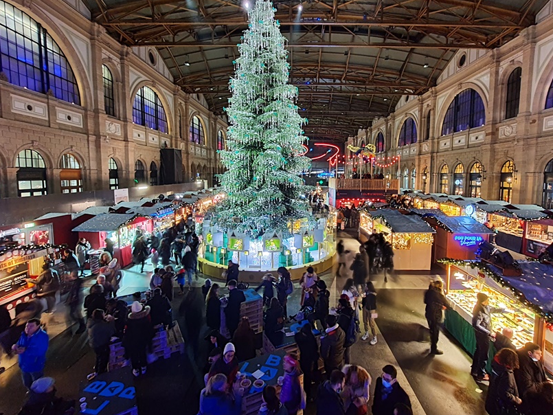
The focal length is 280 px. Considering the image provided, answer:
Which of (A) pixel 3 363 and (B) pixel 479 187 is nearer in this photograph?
(A) pixel 3 363

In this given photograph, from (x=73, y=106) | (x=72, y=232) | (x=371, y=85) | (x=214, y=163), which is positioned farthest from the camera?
(x=214, y=163)

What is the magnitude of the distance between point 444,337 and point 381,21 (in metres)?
17.2

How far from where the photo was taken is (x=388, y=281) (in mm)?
9557

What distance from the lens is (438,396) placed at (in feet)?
15.0

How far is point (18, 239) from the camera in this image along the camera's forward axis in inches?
405

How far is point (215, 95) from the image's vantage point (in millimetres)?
34575

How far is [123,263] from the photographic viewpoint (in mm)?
11669

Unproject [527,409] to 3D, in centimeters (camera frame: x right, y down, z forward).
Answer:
(277, 222, 304)

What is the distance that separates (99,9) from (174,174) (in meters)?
12.3

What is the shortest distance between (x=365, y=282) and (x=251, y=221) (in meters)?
4.31

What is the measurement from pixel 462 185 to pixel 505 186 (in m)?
4.09

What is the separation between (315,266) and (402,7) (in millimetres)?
17594

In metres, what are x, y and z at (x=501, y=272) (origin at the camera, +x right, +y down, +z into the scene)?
(4.20, 1.20, 5.06)

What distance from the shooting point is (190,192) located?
23840 mm

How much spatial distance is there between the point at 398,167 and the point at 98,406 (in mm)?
36341

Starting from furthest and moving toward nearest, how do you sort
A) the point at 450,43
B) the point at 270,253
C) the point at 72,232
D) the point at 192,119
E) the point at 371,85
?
1. the point at 192,119
2. the point at 371,85
3. the point at 450,43
4. the point at 72,232
5. the point at 270,253

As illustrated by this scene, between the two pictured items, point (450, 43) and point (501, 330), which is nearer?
point (501, 330)

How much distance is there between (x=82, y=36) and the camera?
1613 centimetres

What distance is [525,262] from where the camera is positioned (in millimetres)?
5442

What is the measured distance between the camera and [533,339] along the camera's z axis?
4307 millimetres

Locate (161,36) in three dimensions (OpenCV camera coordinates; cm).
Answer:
(-835, -1264, 2090)

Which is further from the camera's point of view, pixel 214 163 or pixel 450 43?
pixel 214 163
